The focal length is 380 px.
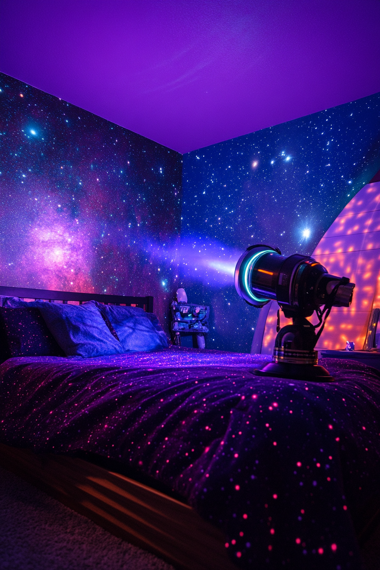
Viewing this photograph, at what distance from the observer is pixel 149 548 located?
1083mm

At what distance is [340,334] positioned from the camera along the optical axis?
9.21 feet

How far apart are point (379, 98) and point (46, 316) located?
2.86 meters

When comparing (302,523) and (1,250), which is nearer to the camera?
(302,523)

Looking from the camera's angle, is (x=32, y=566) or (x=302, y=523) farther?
(x=32, y=566)

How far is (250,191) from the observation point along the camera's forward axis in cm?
357

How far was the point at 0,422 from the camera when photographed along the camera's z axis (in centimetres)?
160

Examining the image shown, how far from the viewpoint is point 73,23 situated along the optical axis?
2.23 m

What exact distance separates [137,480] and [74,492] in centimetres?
35

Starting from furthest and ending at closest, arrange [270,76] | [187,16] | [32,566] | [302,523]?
[270,76] → [187,16] → [32,566] → [302,523]

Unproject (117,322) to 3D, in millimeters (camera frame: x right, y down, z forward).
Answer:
(-488, 256, 2555)

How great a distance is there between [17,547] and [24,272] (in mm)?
1903

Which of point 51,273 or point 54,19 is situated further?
point 51,273

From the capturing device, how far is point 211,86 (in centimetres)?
284

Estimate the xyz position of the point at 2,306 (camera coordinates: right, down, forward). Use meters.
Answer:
(-1.09, 0.13, 2.19)

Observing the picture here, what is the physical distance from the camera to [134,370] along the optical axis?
4.69 feet

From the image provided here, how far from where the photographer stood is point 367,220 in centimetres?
284

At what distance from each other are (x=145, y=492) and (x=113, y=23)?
245cm

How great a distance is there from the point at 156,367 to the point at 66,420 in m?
0.40

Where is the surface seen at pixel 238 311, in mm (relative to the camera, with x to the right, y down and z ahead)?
(455, 254, 3572)

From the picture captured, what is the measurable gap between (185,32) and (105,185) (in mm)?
1365

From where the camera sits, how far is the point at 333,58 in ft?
8.23

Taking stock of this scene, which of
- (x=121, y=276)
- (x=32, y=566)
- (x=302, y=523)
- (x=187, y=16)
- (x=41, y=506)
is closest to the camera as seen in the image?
(x=302, y=523)
